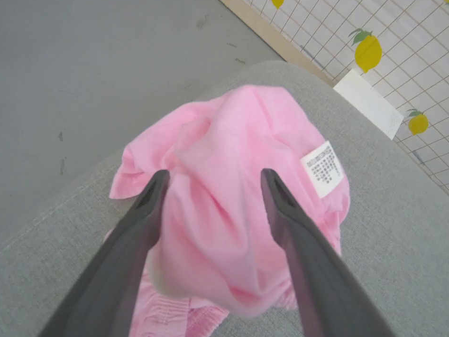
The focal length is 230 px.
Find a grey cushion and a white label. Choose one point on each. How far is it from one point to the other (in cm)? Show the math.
Grey cushion: pixel (401, 244), depth ≈ 21.0 cm
White label: pixel (323, 169), depth ≈ 12.4 cm
Gap in the image plane ≈ 14.2 cm
Depth gap = 21.0 − 12.4 = 8.6 cm
Total distance = √(gap in the image plane² + depth gap²) = √(14.2² + 8.6²) = 16.6 cm
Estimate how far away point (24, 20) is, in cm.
66.8
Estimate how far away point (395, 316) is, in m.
0.181
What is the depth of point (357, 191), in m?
0.225
